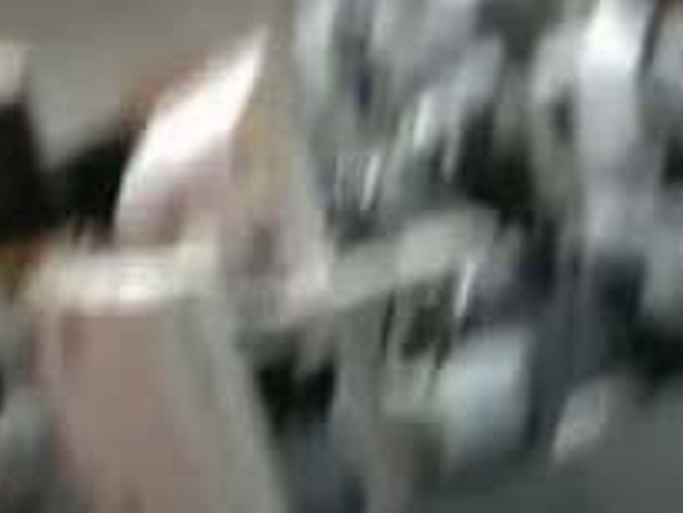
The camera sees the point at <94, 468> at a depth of 158 cm.
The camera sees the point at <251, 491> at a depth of 137 cm.
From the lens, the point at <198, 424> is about 134 cm away.
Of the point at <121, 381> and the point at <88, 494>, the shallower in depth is the point at <121, 381>.
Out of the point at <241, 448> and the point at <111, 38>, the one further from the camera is the point at <111, 38>.
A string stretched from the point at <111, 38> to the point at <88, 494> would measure 428 cm.
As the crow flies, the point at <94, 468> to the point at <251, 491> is 33 cm.
